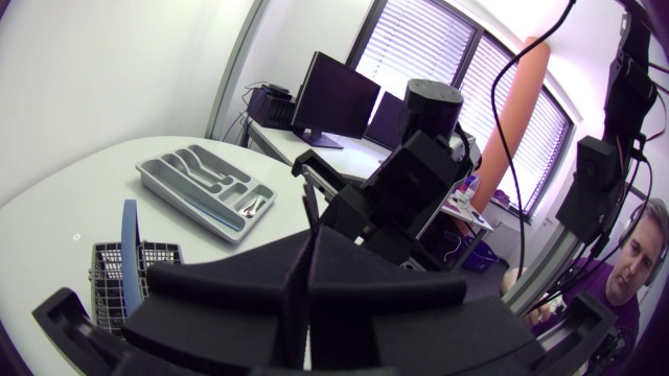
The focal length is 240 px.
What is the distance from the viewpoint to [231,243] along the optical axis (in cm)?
51.0

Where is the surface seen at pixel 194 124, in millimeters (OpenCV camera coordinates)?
(-737, -259, 1188)

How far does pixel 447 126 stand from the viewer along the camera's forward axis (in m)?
0.19

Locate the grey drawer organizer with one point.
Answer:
(204,186)

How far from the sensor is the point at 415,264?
0.575ft

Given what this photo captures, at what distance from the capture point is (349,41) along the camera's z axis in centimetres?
202.0

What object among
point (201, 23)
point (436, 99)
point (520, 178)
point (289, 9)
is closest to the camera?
point (436, 99)

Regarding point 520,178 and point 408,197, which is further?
point 520,178

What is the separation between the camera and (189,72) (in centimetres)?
91.4

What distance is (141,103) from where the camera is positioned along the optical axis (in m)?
0.68

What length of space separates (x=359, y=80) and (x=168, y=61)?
1173 mm

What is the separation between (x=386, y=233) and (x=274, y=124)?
54.73 inches

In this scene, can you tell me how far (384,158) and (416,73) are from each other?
101.4 centimetres

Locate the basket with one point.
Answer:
[113,274]

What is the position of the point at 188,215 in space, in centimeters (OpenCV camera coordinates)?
(-33.3, 11.1, 50.6)

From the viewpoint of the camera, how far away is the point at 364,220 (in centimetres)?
16.3

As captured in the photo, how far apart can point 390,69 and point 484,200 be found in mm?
1651

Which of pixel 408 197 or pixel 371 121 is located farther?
pixel 371 121

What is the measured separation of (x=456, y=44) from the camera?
2.06 metres
